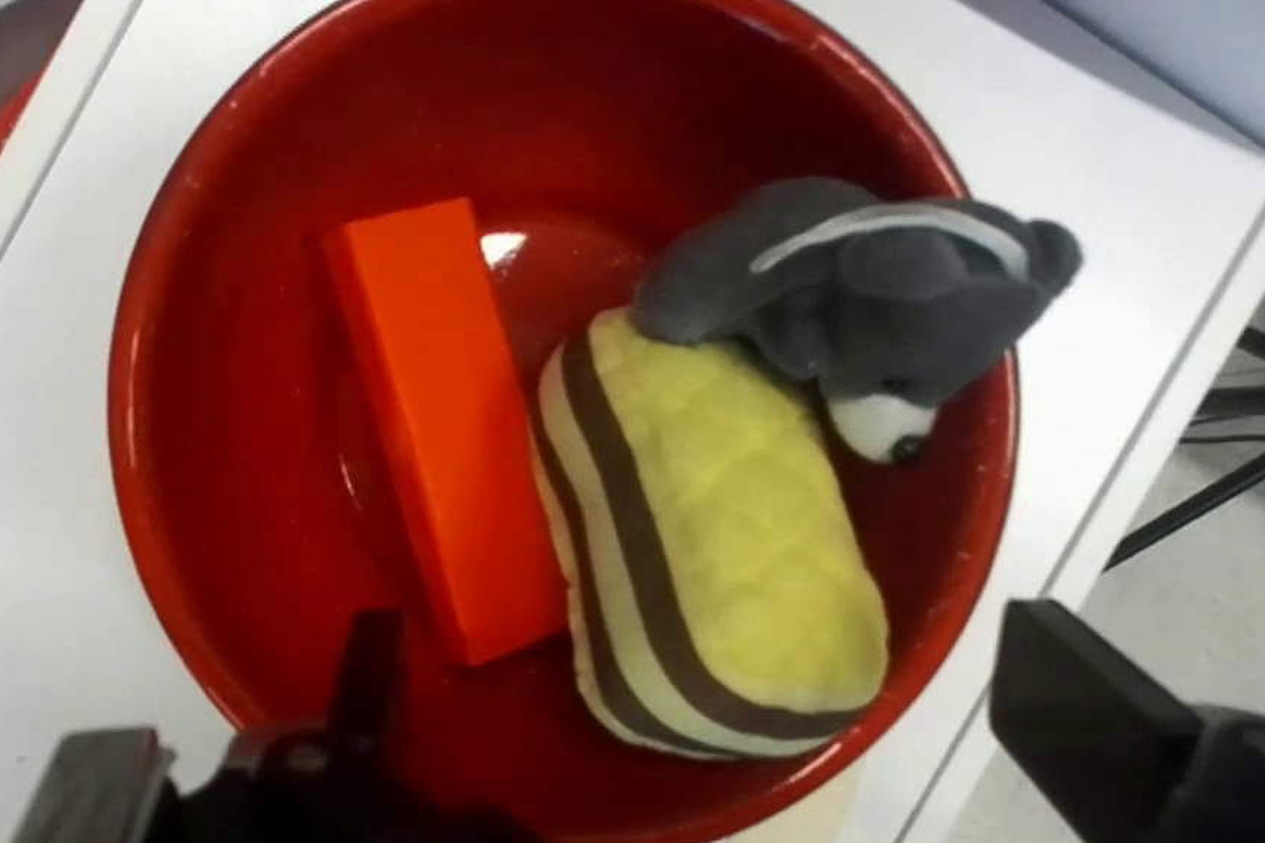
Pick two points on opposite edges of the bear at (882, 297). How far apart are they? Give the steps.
Physical size: about 5.2 cm
Opposite edges: (726, 211), (999, 361)
Apparent size = sqrt((999 - 726)^2 + (361 - 211)^2) = 311 px
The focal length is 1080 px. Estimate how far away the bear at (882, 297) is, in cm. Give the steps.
Depth = focal length * physical size / apparent size = 1080 * 5.2 / 311 = 18.1 cm
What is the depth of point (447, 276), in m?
0.222
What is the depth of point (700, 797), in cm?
20.3
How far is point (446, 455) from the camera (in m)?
0.221
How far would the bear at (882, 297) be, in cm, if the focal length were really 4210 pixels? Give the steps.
Depth = focal length * physical size / apparent size = 4210 * 5.2 / 311 = 70.4 cm
